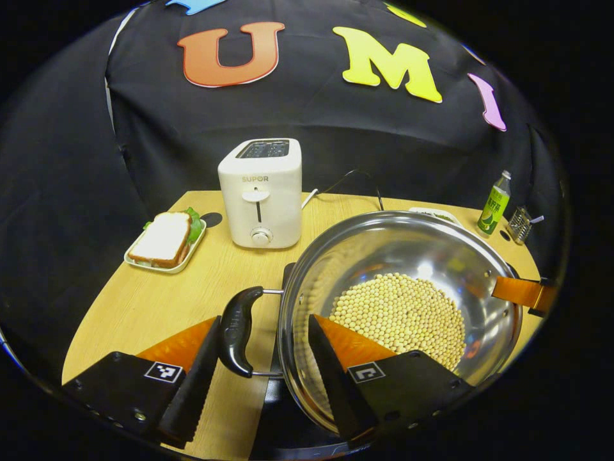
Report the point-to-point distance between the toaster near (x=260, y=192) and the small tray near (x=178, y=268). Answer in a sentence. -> The estimated distance from the small tray near (x=178, y=268) to the toaster near (x=260, y=192) is 17.7 cm.
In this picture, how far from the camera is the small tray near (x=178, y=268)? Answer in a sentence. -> From where the picture was taken, the small tray near (x=178, y=268) is about 25.5 cm away.
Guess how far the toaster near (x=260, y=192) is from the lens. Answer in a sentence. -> Looking through the camera, the toaster near (x=260, y=192) is about 25.1 cm away.
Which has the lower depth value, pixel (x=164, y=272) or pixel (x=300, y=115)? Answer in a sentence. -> Weighing pixel (x=164, y=272) against pixel (x=300, y=115) for camera distance, the nearer is pixel (x=164, y=272).
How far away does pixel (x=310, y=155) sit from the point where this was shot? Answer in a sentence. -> From the viewpoint of this photo, pixel (x=310, y=155) is 54.2 cm away.
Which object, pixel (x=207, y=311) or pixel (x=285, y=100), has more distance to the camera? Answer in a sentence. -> Out of pixel (x=207, y=311) and pixel (x=285, y=100), the one further from the camera is pixel (x=285, y=100).
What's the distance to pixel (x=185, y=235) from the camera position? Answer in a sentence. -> As far as I can tell, pixel (x=185, y=235) is 28.3 cm from the camera.
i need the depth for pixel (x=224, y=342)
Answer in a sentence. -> Seen from the camera, pixel (x=224, y=342) lies at a depth of 10.3 cm.
